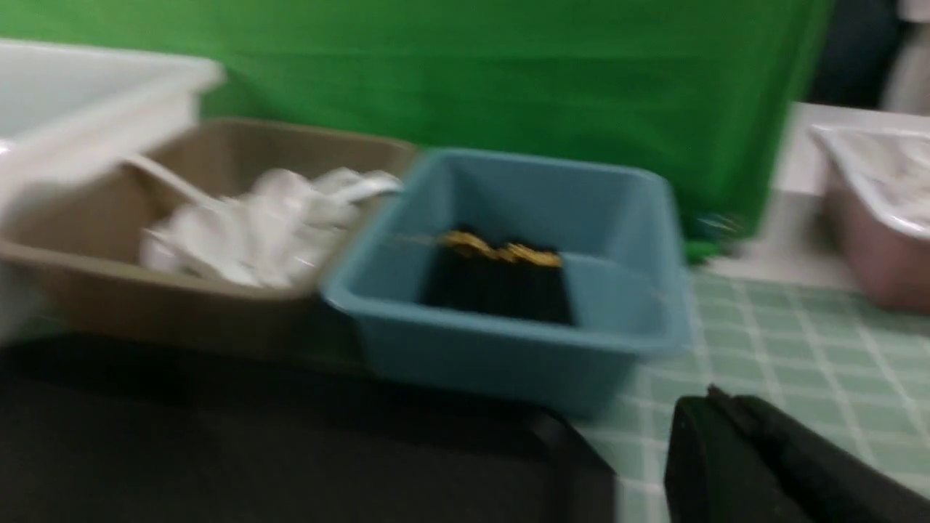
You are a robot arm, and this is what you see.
<question>how far is the blue table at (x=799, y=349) from the blue box at (x=509, y=363) in real life</question>
<answer>267 millimetres</answer>
<question>Tell me if the blue box would slide into a 110 millimetres opening without touching the sides. Return a boolean.</question>
<answer>false</answer>
<question>Estimate how far from the lens the blue table is.</question>
<answer>530 millimetres</answer>
